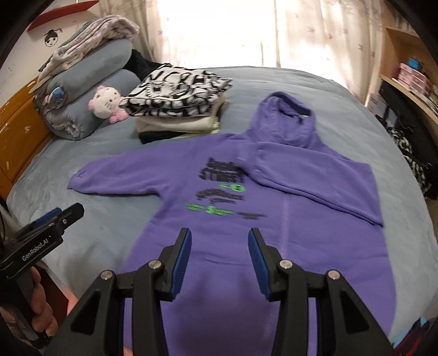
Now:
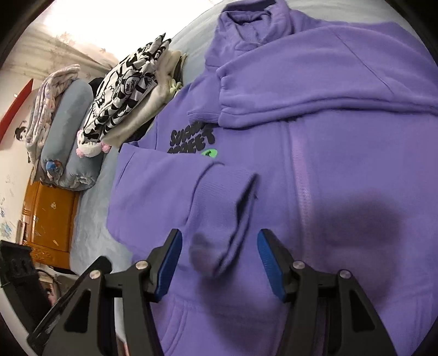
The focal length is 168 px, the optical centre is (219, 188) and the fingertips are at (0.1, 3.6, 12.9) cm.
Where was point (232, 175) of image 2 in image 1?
[248, 208]
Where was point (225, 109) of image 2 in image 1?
[257, 171]
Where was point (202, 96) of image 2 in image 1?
[245, 153]
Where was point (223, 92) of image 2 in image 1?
[259, 159]
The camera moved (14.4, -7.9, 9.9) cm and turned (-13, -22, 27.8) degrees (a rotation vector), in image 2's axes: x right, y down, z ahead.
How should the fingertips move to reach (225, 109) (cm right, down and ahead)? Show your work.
Same point in image 1: (257, 171)
Lens distortion: small
With the camera's turn undone = (257, 171) rotated by (13, 22, -27.8) degrees = (311, 87)
Disparity in x = 311 − 225 = 86 px
Pixels from centre = 311 − 219 = 92 px
Depth = (focal length × move right − pixels from centre × move ahead) / disparity = (168 × 14.4 − 92 × 9.9) / 86 = (2419.2 − 910.8) / 86 = 1508.4 / 86 = 17.5 cm
Right of the camera ≈ 0.7 cm
Down from the camera ≈ -8.9 cm
Offset = (right, down, depth) − fingertips = (0.7, -8.9, 17.5) − (0.1, 3.6, 12.9) = (0.6, -12.5, 4.6) cm
Between the fingers? no
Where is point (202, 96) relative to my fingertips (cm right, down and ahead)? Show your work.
Same point in image 1: (245, 153)
Lens distortion: large, but it mostly cancels out here
With the camera's turn undone = (245, 153) rotated by (13, 22, -27.8) degrees = (286, 76)
Disparity in x = 286 − 202 = 84 px
Pixels from centre = 286 − 219 = 67 px
Depth = (focal length × move right − pixels from centre × move ahead) / disparity = (168 × 14.4 − 67 × 9.9) / 84 = (2419.2 − 663.3) / 84 = 1755.9 / 84 = 20.9 cm
Right of the camera ≈ -2.4 cm
Down from the camera ≈ -12.9 cm
Offset = (right, down, depth) − fingertips = (-2.4, -12.9, 20.9) − (0.1, 3.6, 12.9) = (-2.5, -16.5, 8.0) cm
Between the fingers? no
